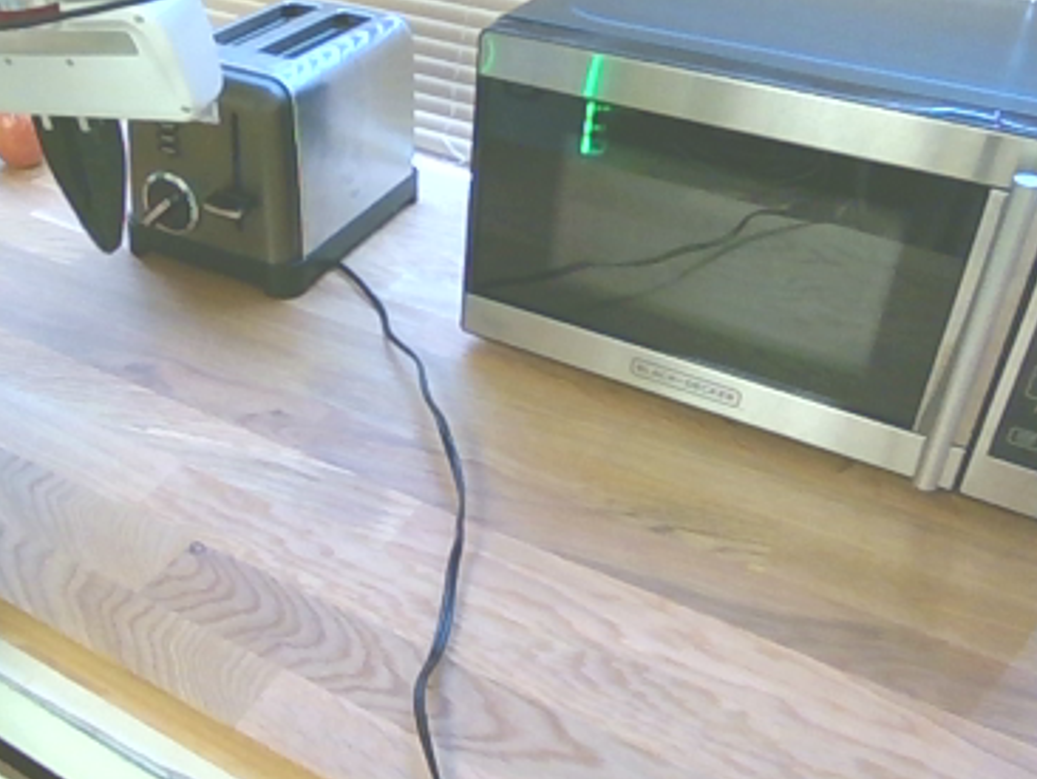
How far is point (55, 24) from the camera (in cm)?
62.8
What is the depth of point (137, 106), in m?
0.632
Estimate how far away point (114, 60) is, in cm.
62.2
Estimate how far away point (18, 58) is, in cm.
64.8
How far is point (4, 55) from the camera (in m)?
0.651
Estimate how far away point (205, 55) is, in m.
0.620
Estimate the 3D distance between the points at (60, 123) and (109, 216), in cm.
6.4
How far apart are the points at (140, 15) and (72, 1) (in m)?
0.040
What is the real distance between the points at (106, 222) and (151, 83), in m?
0.117
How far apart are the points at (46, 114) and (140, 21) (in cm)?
11.3
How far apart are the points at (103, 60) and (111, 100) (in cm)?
2.4
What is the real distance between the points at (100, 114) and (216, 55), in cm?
8.2
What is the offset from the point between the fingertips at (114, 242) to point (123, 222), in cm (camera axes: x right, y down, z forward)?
0.7, -1.2, -0.9
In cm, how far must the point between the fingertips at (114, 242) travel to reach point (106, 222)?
2.6
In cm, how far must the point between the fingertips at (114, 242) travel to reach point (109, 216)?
3.0
